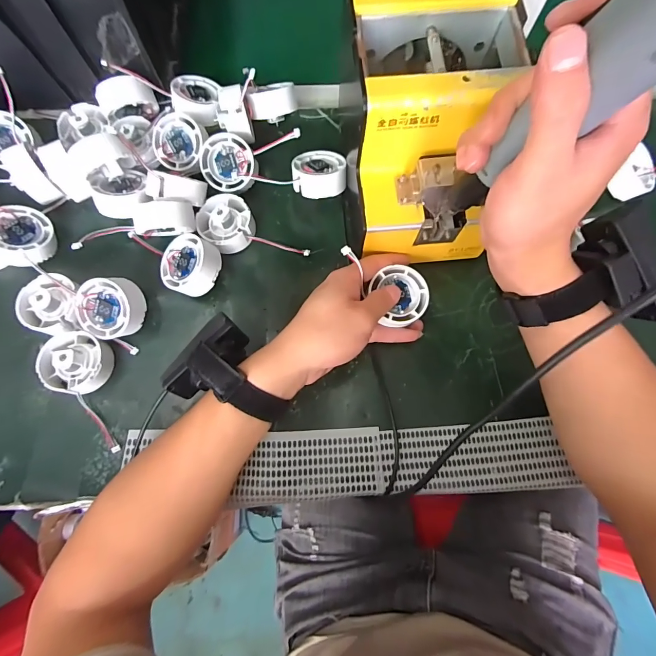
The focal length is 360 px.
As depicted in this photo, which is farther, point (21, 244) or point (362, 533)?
point (362, 533)

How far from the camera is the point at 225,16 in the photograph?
0.638 meters

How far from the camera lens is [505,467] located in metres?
0.303

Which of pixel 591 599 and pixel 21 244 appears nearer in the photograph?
pixel 21 244

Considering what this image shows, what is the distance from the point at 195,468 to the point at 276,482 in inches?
3.10

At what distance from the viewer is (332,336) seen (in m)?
0.267

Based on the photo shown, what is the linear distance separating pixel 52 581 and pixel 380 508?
1.166 feet

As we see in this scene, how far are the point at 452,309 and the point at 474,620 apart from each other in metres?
0.339

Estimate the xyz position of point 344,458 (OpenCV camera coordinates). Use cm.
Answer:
(1.5, 11.6, 32.2)

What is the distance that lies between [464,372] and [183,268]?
28.1cm

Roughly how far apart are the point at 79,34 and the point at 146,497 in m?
0.420

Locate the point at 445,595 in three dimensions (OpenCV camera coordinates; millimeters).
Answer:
(134, 305, 414)

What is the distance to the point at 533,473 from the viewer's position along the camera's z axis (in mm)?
297

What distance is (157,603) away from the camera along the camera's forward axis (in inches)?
35.61

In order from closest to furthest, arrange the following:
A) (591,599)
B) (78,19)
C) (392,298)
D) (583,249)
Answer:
(583,249) < (392,298) < (78,19) < (591,599)

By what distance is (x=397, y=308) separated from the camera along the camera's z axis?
1.058 ft

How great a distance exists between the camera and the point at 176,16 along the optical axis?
44.8 centimetres

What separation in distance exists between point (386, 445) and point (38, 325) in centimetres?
33.6

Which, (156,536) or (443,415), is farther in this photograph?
(443,415)

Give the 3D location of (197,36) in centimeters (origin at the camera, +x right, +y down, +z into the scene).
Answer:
(-18.4, -40.9, 51.1)

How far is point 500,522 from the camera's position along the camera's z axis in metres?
0.496

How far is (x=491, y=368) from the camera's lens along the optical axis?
0.341 m

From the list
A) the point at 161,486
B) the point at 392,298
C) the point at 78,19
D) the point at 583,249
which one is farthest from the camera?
the point at 78,19
